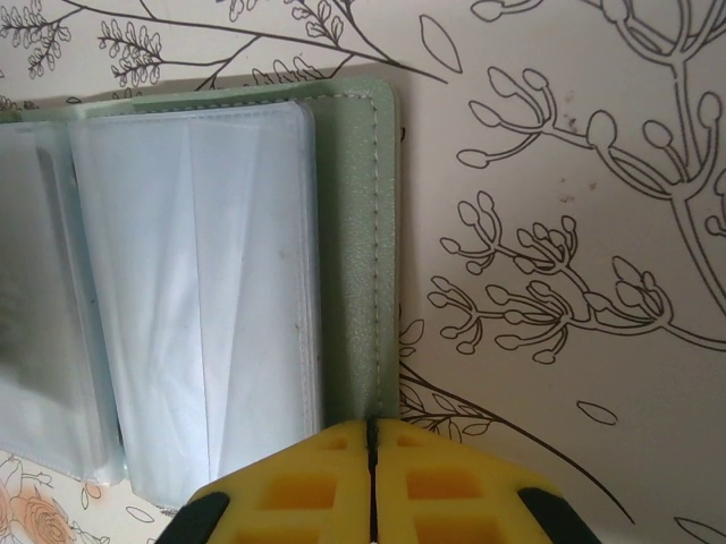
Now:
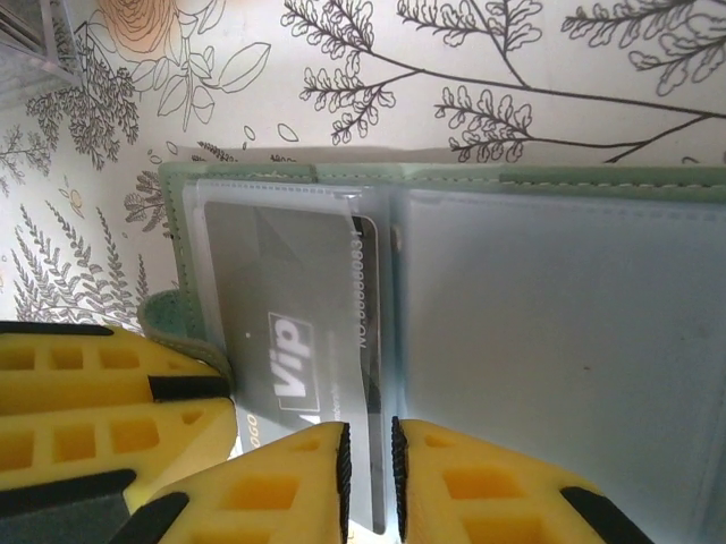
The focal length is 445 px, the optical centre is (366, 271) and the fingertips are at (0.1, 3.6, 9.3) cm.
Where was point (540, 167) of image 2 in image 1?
[171, 86]
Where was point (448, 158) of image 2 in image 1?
[113, 84]
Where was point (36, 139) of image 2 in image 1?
out of view
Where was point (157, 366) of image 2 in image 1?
out of view
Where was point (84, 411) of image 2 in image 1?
out of view
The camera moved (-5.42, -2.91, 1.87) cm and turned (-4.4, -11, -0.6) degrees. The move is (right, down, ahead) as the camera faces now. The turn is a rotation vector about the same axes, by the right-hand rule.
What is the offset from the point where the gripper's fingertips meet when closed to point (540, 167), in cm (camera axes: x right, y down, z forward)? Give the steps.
In image 1: (171, 86)
Lens distortion: small
Without the rotation = (171, 86) rotated by (4.4, 11, 0.6) degrees = (263, 56)
Disparity in x = 263 - 540 = -277 px
Pixels from centre = 263 - 366 = -103 px
Depth = (focal length · move right - pixels from centre · move ahead) / disparity = (445 · (-5.42) - (-103) · 1.87) / (-277) = (-2411.9 - (-192.61)) / (-277) = -2219.29 / (-277) = 8.0 cm
Right of the camera = (x - centre x) · depth / focal length = (540 - 366) · 8.0 / 445 = 3.1 cm
Down from the camera = (y - centre y) · depth / focal length = (167 - 271) · 8.0 / 445 = -1.9 cm
From the fingertips = (right, down, depth) - fingertips = (3.1, -1.9, 8.0) - (0.1, 3.6, 9.3) = (3.0, -5.5, -1.3) cm
Would the fingertips close on that exact spot? no
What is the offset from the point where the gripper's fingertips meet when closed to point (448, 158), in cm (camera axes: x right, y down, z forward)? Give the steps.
In image 1: (113, 84)
Lens distortion: small
Without the rotation = (113, 84) rotated by (4.4, 11, 0.6) degrees = (212, 58)
Disparity in x = 212 - 448 = -236 px
Pixels from centre = 212 - 366 = -154 px
Depth = (focal length · move right - pixels from centre · move ahead) / disparity = (445 · (-5.42) - (-154) · 1.87) / (-236) = (-2411.9 - (-287.98)) / (-236) = -2123.92 / (-236) = 9.0 cm
Right of the camera = (x - centre x) · depth / focal length = (448 - 366) · 9.0 / 445 = 1.7 cm
Down from the camera = (y - centre y) · depth / focal length = (158 - 271) · 9.0 / 445 = -2.3 cm
From the fingertips = (right, down, depth) - fingertips = (1.7, -2.3, 9.0) - (0.1, 3.6, 9.3) = (1.6, -5.9, -0.3) cm
Would the fingertips close on that exact spot? no
